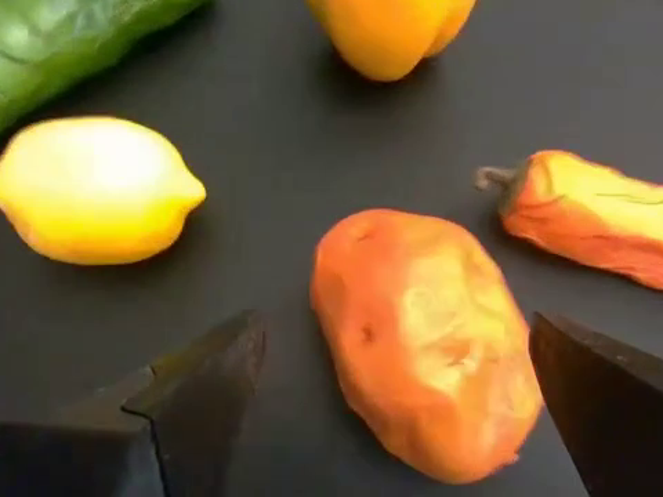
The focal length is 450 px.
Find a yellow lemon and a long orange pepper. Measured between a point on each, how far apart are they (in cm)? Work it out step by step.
Yellow lemon: at (97, 192), depth ≈ 14.8 cm
Long orange pepper: at (615, 221), depth ≈ 17.0 cm
Offset across the image ≈ 18.4 cm
Depth offset = 17.0 - 14.8 = 2.2 cm
Straight-line distance = sqrt(offset across the image^2 + depth offset^2) = sqrt(18.4^2 + 2.2^2) = 18.5 cm
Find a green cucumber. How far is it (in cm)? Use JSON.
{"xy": [29, 46], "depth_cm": 18.7}
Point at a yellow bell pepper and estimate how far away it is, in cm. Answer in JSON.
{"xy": [388, 33], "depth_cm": 18.7}
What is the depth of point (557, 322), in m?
0.098
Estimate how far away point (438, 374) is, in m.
0.118
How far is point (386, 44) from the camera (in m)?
0.192
